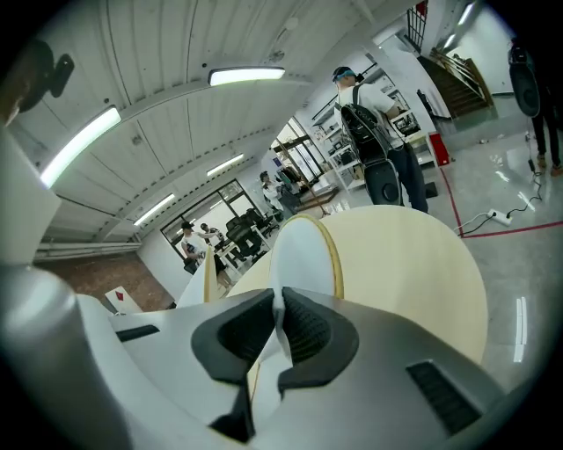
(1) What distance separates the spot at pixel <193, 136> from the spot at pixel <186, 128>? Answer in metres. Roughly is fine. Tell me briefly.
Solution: Roughly 0.3 meters.
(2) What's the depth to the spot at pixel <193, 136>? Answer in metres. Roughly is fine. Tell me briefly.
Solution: Roughly 2.1 meters from the viewpoint.
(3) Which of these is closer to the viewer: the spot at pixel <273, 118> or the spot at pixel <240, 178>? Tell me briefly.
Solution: The spot at pixel <273, 118>.
